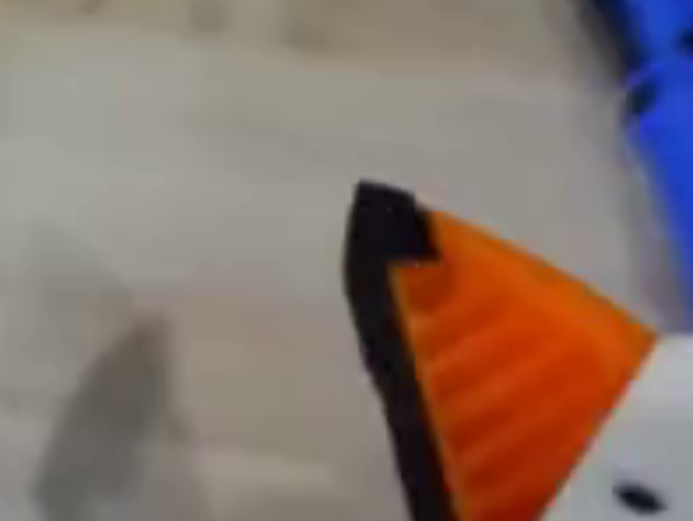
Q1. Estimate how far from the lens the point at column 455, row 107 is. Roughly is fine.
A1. around 17 inches

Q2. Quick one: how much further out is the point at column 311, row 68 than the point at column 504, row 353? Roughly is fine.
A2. around 10 inches

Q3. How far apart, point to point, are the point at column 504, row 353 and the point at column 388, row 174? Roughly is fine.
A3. around 10 inches

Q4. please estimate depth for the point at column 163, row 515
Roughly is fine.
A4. around 16 inches

